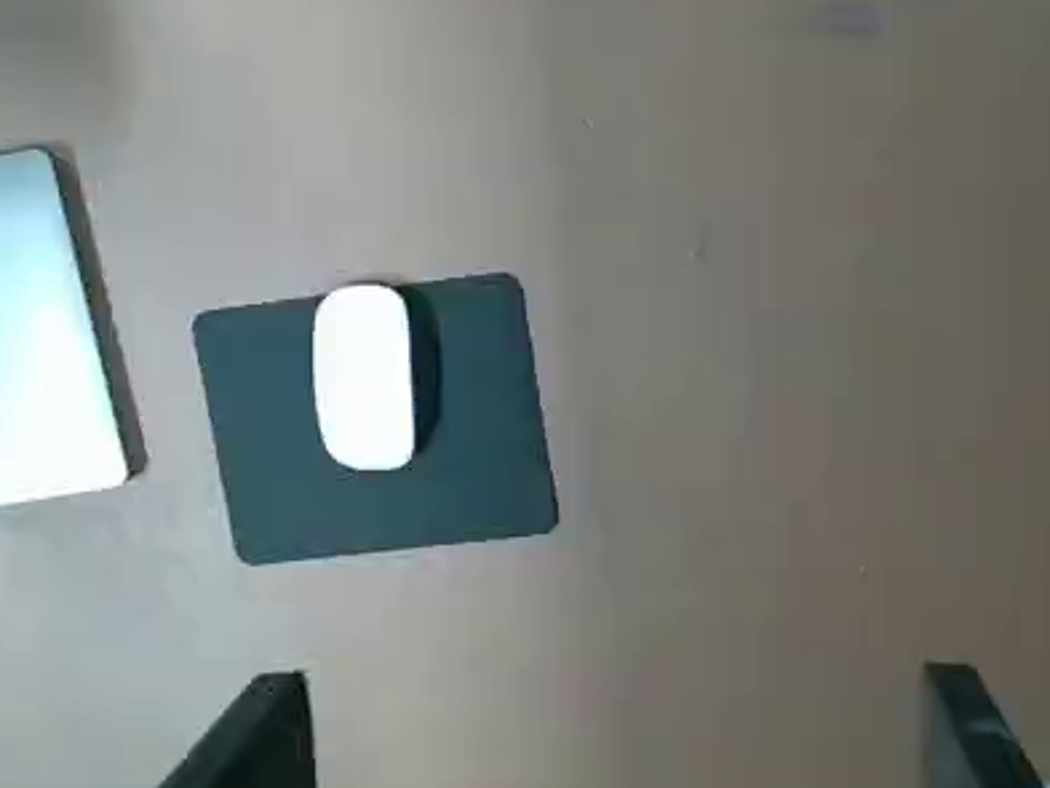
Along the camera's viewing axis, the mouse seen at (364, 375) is 0.612 m out.
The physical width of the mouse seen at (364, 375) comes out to 0.060 m.
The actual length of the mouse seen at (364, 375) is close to 0.113 m.
